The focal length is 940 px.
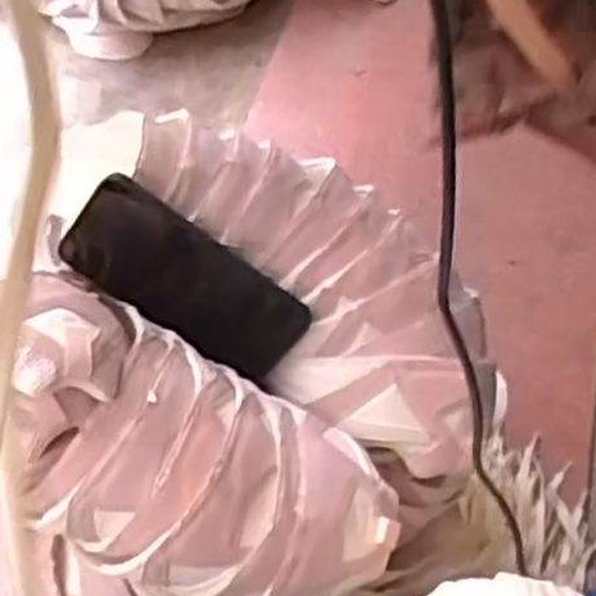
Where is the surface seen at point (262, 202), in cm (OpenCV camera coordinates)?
(-2.4, -6.6, 65.5)

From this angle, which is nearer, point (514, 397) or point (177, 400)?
point (177, 400)

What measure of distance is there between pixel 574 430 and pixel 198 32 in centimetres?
81.6

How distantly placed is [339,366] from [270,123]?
691mm

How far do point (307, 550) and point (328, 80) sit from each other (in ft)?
2.962

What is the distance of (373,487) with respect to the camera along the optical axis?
600 mm

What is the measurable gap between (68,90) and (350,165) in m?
0.451

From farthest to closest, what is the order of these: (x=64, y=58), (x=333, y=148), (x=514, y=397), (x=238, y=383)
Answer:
(x=64, y=58) → (x=333, y=148) → (x=514, y=397) → (x=238, y=383)

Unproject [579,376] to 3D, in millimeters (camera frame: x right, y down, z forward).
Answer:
(327, 92, 1078)

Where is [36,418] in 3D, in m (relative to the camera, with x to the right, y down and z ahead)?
(-0.154, 0.071, 0.563)

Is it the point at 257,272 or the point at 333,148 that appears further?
the point at 333,148

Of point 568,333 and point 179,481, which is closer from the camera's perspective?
point 179,481

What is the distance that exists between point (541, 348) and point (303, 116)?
46.2 cm

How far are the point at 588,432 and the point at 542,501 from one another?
0.107 metres

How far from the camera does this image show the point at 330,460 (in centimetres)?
59.3

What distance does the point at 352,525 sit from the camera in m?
0.597

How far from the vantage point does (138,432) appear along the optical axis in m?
0.568

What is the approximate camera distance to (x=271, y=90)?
129.8cm

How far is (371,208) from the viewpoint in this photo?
0.700 m

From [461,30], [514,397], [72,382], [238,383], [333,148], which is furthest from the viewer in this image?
[333,148]

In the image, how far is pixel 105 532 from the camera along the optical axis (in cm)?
58.9

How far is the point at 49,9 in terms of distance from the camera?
1437 millimetres

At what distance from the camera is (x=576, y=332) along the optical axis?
110.9 cm
